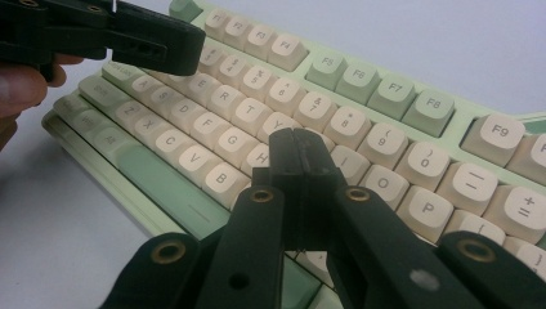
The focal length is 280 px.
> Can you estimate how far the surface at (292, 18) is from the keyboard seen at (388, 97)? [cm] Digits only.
14.3
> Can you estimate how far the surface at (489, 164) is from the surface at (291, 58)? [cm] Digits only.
11.0
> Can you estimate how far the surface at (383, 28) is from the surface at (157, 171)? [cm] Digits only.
19.6
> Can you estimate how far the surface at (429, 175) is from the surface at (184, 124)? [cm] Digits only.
12.1
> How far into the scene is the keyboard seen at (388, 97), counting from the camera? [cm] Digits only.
13.5
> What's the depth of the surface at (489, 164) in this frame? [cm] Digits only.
11.9
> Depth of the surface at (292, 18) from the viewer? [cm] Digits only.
24.0
